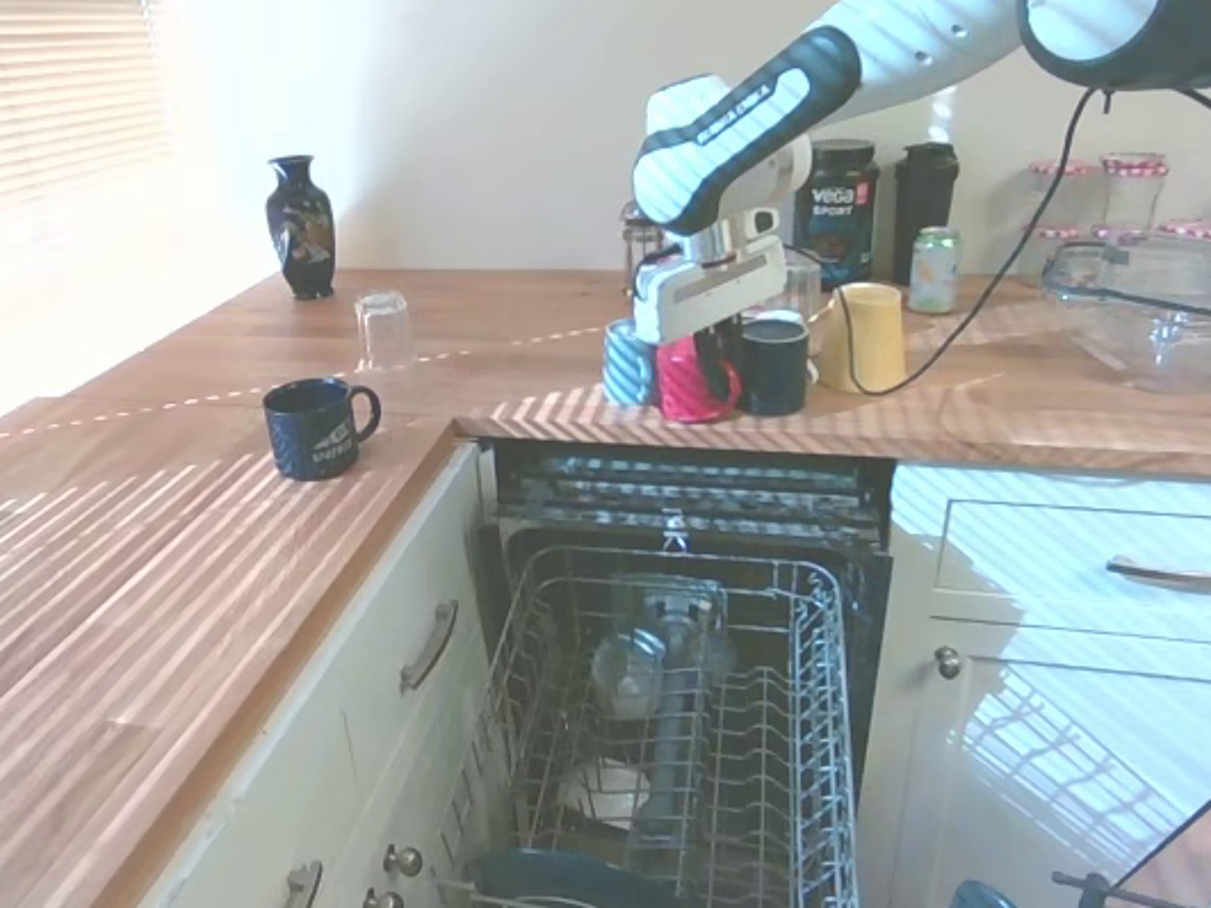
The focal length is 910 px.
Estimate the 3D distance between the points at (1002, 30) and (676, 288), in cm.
40.6
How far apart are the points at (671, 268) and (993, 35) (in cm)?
39.0
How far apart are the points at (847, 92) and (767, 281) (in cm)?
36.6
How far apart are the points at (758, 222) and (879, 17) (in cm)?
34.0
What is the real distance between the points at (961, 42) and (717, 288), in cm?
39.5
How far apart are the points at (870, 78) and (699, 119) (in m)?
0.15
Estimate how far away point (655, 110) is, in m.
0.91
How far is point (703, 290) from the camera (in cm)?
96.9
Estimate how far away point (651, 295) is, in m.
0.93
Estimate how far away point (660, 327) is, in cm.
94.7
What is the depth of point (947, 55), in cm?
63.1
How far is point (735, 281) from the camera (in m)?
0.99
